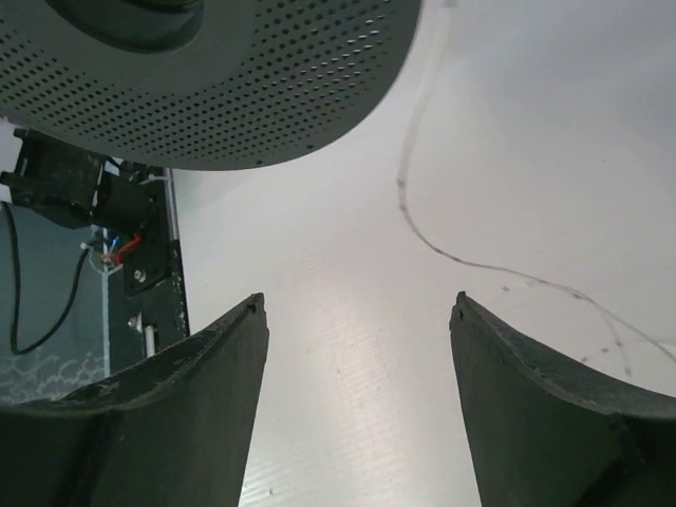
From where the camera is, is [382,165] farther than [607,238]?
Yes

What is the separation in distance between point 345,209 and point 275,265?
90mm

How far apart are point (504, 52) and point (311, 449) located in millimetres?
370

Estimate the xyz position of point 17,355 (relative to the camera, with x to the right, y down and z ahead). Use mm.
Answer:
(-435, 139, 640)

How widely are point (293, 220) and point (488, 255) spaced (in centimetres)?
19.7

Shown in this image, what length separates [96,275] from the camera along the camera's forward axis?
59.3 cm

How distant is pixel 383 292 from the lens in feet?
1.237

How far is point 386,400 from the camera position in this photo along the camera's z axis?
13.79 inches

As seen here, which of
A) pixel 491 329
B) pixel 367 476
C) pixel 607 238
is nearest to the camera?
pixel 491 329

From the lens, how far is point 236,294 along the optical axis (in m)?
0.464

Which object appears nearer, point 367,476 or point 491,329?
point 491,329

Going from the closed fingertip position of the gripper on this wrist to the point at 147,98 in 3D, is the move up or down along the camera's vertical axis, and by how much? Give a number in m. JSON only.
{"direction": "up", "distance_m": 0.081}

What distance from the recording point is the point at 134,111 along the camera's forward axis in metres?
0.199

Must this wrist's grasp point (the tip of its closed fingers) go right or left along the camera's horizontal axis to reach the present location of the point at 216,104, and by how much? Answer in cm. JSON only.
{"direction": "left", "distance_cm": 5.7}

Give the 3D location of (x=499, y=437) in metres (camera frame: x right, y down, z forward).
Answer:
(0.035, 0.040, 0.096)

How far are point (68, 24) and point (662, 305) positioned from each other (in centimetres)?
33.6

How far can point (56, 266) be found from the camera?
25.58 inches

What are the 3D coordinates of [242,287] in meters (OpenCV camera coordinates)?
(-0.095, 0.034, 0.462)

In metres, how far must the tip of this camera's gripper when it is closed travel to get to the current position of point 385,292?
0.231

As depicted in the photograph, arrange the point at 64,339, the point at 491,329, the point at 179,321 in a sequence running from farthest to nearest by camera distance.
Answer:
the point at 64,339 → the point at 179,321 → the point at 491,329

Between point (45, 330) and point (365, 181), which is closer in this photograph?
point (365, 181)

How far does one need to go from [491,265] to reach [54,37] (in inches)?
11.33

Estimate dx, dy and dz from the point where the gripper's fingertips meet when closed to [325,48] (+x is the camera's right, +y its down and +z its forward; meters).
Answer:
(-0.011, -0.091, 0.014)

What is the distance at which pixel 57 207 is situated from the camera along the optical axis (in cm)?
46.2

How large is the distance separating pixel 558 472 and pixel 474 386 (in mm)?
48

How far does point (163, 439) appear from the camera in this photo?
7.1 cm

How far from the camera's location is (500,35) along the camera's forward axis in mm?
386
